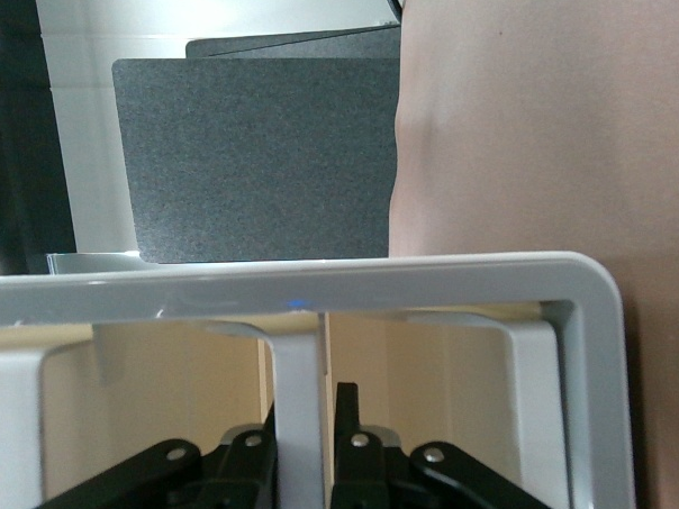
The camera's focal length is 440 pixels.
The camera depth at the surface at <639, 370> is 11.5 cm.
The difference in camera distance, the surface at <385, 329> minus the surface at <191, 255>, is -231.5 cm.
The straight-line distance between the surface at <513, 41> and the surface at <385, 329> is 15.9 cm.
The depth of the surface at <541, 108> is 16.5 cm.
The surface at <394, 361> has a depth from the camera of 24.8 cm.
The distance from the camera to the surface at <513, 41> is 18.8 cm.
